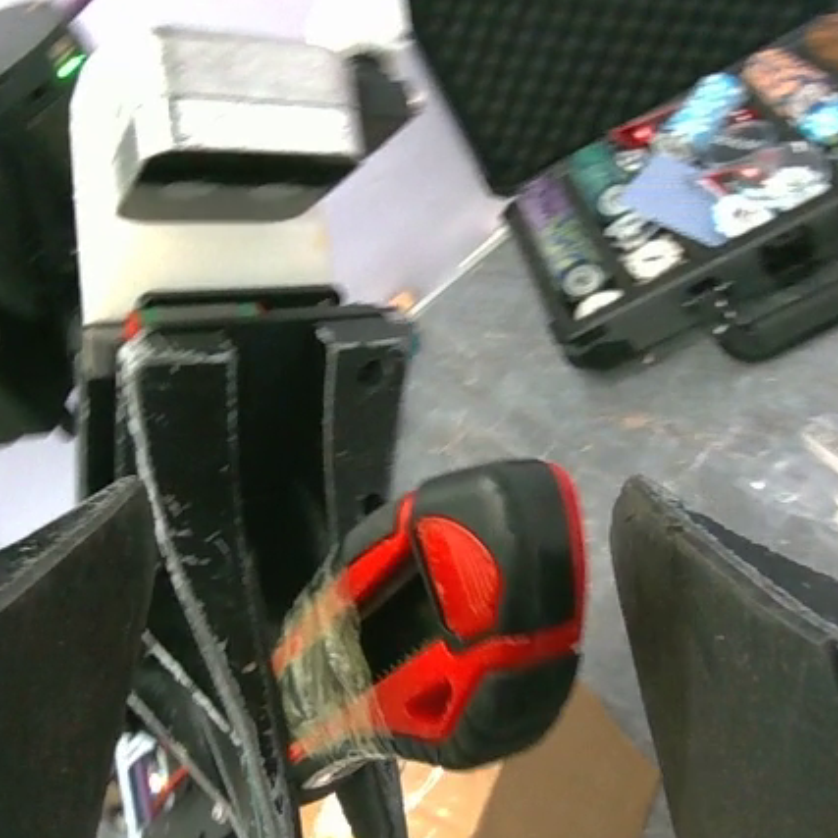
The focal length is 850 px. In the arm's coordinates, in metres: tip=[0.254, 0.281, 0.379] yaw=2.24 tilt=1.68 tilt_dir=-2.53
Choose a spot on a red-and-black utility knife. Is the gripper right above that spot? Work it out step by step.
Red-and-black utility knife: pixel (462, 560)
Going straight down, the gripper lands: below the picture
Error right in the picture ≈ 0.020 m
Error up in the picture ≈ -0.030 m, ignoring height (the point only appears above the landing spot because of the viewpoint)
Picture right, in the arm's axes = (cos(yaw), sin(yaw)) = (cos(2.24), sin(2.24)) = (-0.620, 0.784)
Picture up, in the arm's axes = (-sin(yaw), cos(yaw)) = (-0.784, -0.620)
Move = error right × picture right + error up × picture up = 0.020 × (-0.620, 0.784) + (-0.030) × (-0.784, -0.620) = (0.011, 0.034) m
New position = tip + move = (0.254, 0.281) + (0.011, 0.034) = (0.265, 0.315) m
Length of the move = √(0.011² + 0.034²) = 0.036 m
Lined up (within 0.02 m)? 0.036 ≥ 0.02, so no
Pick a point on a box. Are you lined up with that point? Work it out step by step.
Box: pixel (554, 805)
Going straight down, the gripper lands: below the picture
Error right in the picture ≈ -0.066 m
Error up in the picture ≈ 0.044 m
Picture right, in the arm's axes = (cos(yaw), sin(yaw)) = (cos(2.24), sin(2.24)) = (-0.620, 0.784)
Picture up, in the arm's axes = (-sin(yaw), cos(yaw)) = (-0.784, -0.620)
Move = error right × picture right + error up × picture up = -0.066 × (-0.620, 0.784) + 0.044 × (-0.784, -0.620) = (0.006, -0.079) m
New position = tip + move = (0.254, 0.281) + (0.006, -0.079) = (0.260, 0.202) m
Length of the move = √(0.006² + (-0.079)²) = 0.079 m
Lined up (within 0.02 m)? 0.079 ≥ 0.02, so no
